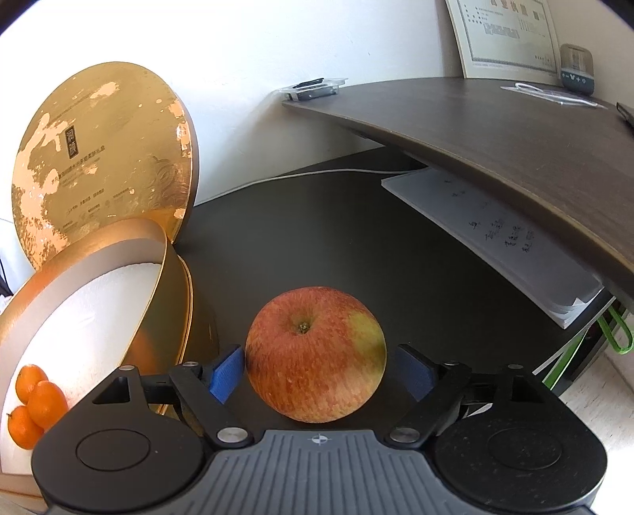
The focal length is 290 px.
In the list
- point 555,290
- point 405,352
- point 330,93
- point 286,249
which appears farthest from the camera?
point 330,93

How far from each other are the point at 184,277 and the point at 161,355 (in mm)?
80

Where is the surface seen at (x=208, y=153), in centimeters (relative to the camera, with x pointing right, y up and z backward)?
(-18.7, 20.7, -43.0)

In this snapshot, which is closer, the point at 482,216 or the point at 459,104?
the point at 459,104

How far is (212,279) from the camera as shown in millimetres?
300

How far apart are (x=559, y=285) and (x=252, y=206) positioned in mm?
394

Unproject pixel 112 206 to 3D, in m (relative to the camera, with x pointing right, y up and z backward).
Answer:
(-0.281, 0.097, -0.315)

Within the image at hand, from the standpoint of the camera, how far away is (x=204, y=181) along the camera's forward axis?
456 millimetres

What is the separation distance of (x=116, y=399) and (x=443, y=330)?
19.9 cm

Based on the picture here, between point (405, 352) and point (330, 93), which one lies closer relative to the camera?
point (405, 352)

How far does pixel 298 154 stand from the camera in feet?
1.578

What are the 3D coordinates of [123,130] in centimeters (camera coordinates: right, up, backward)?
(-26.1, 19.5, -28.6)

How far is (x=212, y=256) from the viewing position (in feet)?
1.099

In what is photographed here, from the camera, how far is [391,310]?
0.729 ft

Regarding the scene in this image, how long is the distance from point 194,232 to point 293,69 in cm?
30.4

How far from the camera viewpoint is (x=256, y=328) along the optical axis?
0.440 ft

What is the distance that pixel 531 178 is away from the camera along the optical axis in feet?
0.280

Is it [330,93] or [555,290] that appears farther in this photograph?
[330,93]

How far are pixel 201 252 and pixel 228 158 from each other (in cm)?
19.5

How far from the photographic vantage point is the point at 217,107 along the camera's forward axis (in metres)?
0.390

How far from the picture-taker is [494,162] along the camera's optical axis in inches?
3.91

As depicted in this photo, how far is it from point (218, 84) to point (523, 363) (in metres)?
0.514

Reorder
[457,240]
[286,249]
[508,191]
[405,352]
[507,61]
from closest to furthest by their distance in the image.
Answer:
[508,191], [405,352], [457,240], [286,249], [507,61]
